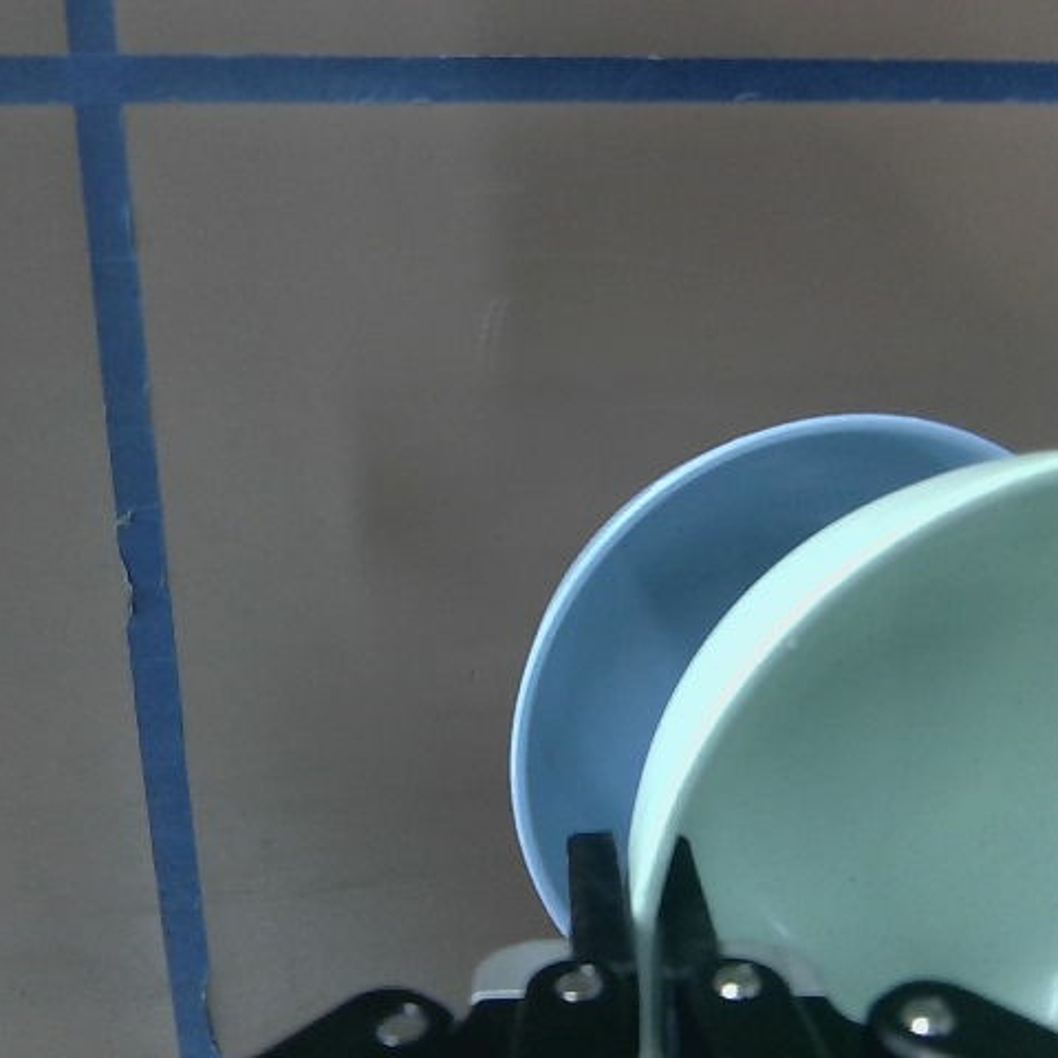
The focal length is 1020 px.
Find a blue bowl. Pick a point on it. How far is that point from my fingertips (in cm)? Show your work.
Where the fingertips would meet: at (627, 899), depth ≈ 16.0 cm
Blue bowl: at (646, 589), depth ≈ 23.0 cm
Ahead = object depth − fingertip depth = 23.0 − 16.0 = 7.0 cm
Right of the fingertips ≈ 1.0 cm
Down from the fingertips ≈ -4.5 cm
Distance = √(ahead² + right² + down²) = √(7.0² + 1.0² + (-4.5)²) = 8.4 cm
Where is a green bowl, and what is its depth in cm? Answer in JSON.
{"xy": [951, 750], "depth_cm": 18.5}
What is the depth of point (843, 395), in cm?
25.2
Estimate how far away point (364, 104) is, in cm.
22.6
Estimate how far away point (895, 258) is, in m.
0.248
